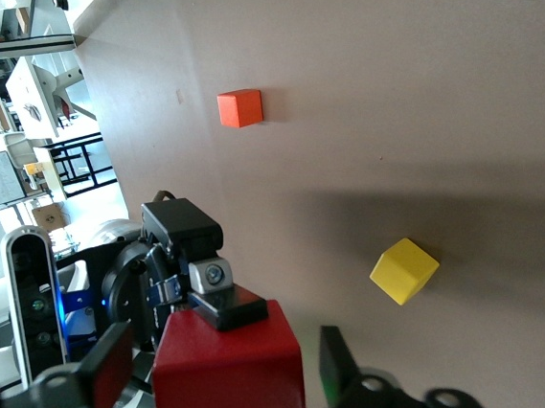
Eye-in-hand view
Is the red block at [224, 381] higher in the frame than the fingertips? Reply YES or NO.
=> NO.
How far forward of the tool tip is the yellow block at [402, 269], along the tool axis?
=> About 251 millimetres along the axis.
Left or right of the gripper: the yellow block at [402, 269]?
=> Pretty sure it's right.
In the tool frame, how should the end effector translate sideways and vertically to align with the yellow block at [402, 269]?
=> Shift 183 millimetres right and 45 millimetres down.
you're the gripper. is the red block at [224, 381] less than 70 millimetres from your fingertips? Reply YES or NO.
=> YES
